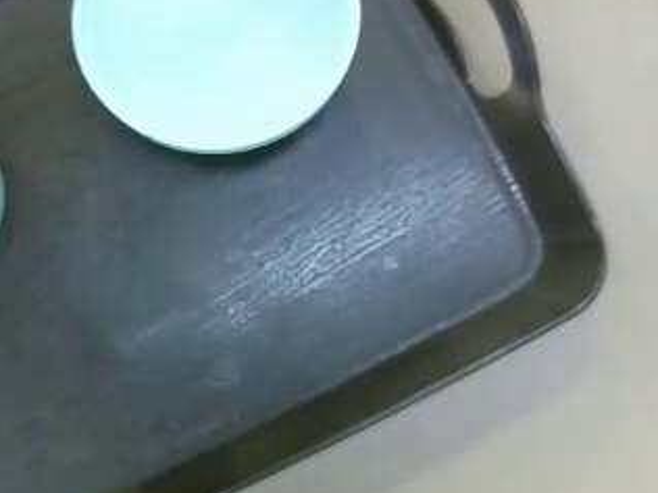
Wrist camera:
Prompt: Going by depth from the camera, is the spot at pixel (525, 23) the nearer one relative to the light blue bowl @ (215, 19)? (yes/no)
Response: No.

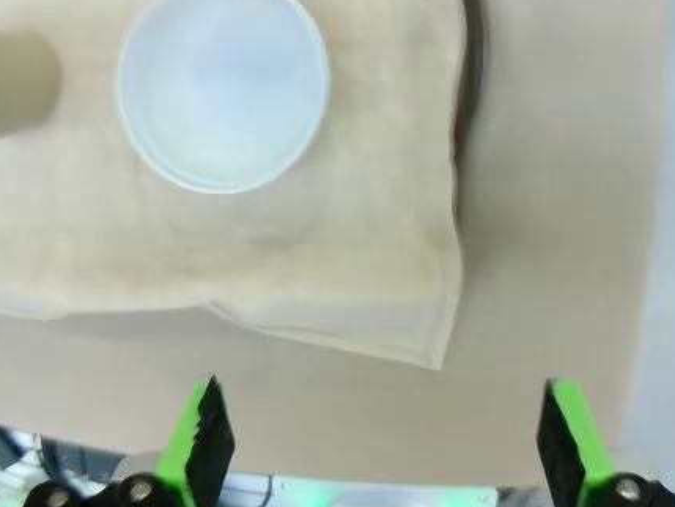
Prompt: Going by depth from the camera, is the spot at pixel (29, 381) the nearer one relative to the bowl @ (222, 77)? (yes/no)
Response: No.

